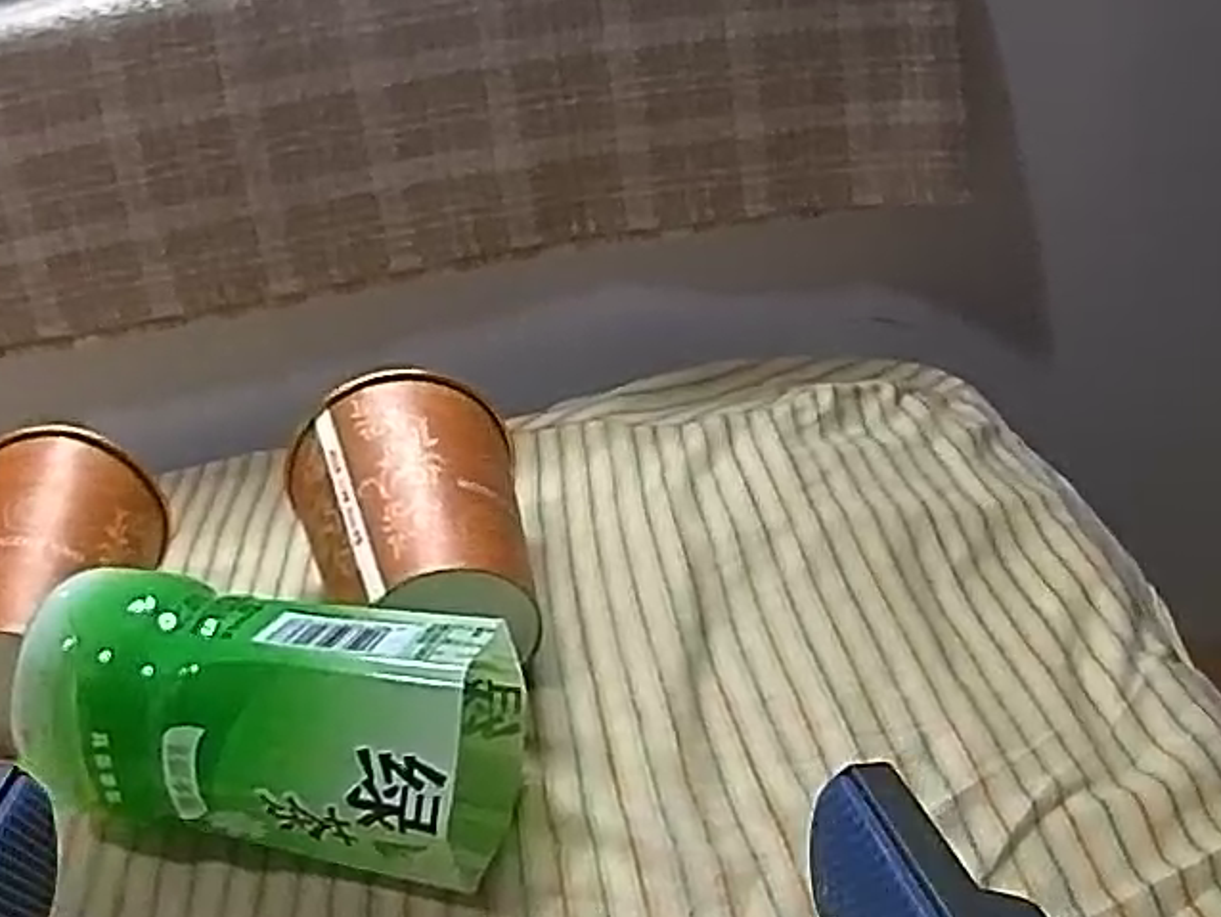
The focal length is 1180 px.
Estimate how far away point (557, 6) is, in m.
0.412
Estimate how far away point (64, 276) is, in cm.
44.1
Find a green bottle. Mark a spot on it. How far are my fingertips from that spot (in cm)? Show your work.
Where the fingertips would meet: at (446, 789), depth: about 12.9 cm
Green bottle: at (165, 699), depth: about 25.6 cm
Forward = object depth - fingertip depth = 25.6 - 12.9 = 12.7 cm
Right of the fingertips: about -6.2 cm
Down from the fingertips: about 1.6 cm
Total distance = sqrt(forward^2 + right^2 + down^2) = sqrt(12.7^2 + (-6.2)^2 + 1.6^2) = 14.2 cm
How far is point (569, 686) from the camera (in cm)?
31.8
